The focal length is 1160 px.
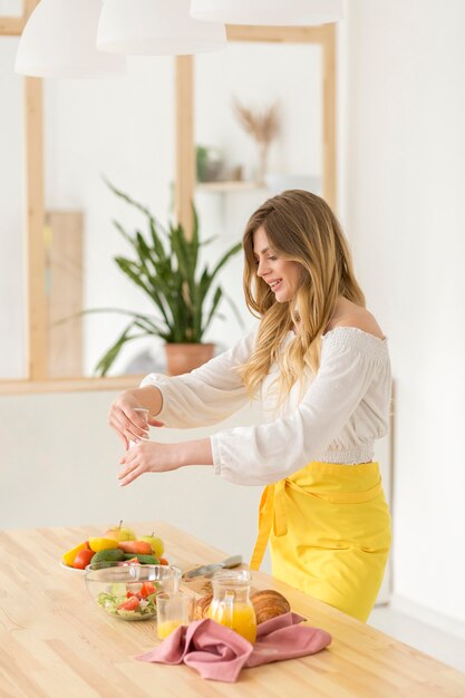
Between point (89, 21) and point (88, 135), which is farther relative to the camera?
point (88, 135)

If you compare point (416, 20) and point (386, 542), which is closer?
point (386, 542)

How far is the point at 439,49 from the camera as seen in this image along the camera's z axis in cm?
447

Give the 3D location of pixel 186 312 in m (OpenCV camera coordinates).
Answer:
(-0.18, -0.15, 4.64)

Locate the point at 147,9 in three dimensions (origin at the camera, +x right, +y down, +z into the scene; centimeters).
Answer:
(-16, -64, 217)

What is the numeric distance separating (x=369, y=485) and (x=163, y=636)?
73 centimetres

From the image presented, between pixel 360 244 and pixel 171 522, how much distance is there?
1.46 meters

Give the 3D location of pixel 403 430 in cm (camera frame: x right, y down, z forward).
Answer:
(70, 34, 478)

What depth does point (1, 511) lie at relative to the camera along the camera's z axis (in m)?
4.36

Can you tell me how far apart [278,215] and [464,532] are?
2.28 metres

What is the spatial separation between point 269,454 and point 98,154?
2.75 m

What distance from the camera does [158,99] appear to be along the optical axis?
4.87 metres

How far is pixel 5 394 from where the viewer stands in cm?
432

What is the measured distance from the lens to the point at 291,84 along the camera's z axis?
5078 mm

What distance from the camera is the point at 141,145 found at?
4.83 m

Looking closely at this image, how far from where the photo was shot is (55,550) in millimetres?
2695

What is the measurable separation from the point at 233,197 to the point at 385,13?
99 cm

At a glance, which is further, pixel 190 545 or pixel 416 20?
pixel 416 20

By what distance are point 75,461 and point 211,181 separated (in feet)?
4.54

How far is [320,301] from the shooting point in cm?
253

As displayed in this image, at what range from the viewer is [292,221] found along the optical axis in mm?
2498
